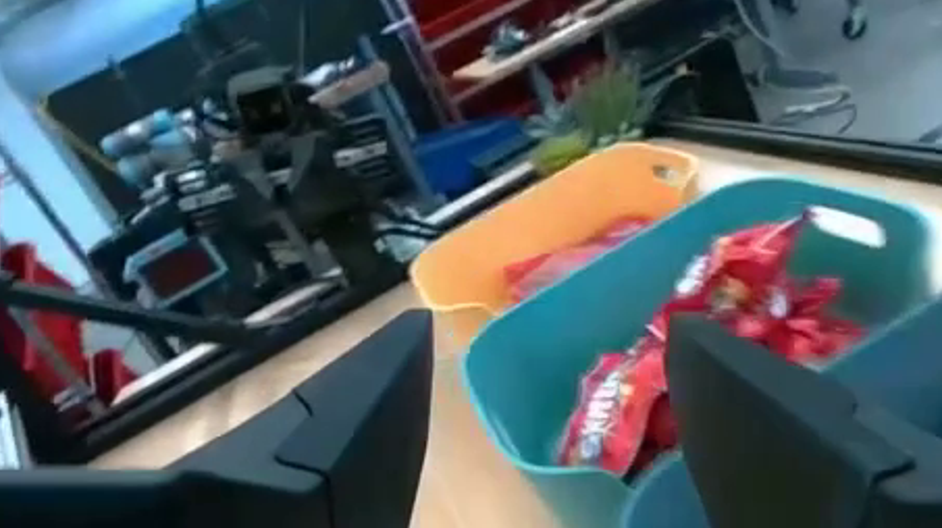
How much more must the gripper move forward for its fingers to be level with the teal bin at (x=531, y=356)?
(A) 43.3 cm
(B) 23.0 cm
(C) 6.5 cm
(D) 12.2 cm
B
